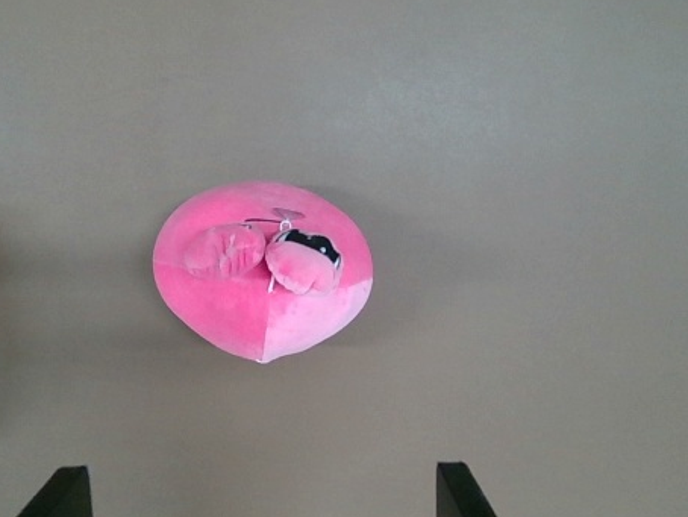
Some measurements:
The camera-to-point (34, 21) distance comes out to 53 cm.
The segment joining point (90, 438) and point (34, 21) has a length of 42 cm.
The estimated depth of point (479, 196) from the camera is 58 cm.
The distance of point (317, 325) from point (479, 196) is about 22 cm.
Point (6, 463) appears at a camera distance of 60 cm.
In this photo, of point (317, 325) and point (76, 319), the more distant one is point (76, 319).
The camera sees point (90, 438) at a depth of 60 cm.
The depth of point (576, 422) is 62 cm.
